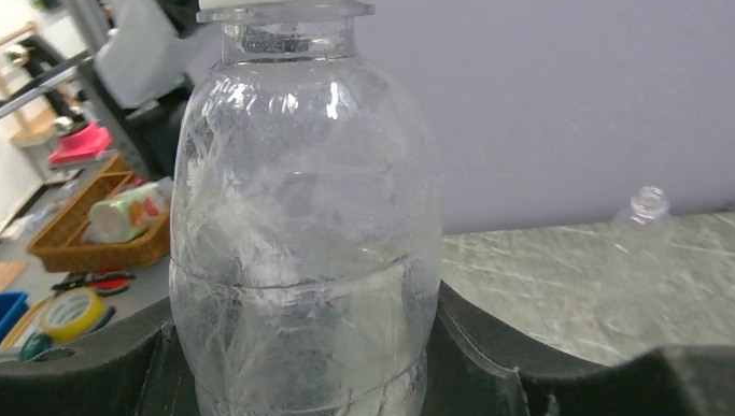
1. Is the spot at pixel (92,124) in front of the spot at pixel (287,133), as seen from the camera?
no
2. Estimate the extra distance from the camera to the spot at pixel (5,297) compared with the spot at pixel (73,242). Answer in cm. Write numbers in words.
forty-seven centimetres
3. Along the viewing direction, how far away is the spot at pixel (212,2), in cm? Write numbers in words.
eight centimetres
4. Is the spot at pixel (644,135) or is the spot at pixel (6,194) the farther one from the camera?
the spot at pixel (6,194)
